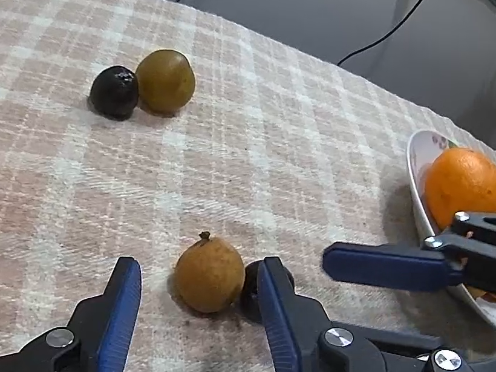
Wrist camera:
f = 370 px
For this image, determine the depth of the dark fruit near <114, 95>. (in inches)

From the viewpoint of this photo, the dark fruit near <114, 95> is 7.1 in away.

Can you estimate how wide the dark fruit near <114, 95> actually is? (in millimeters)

The dark fruit near <114, 95> is roughly 25 mm across.

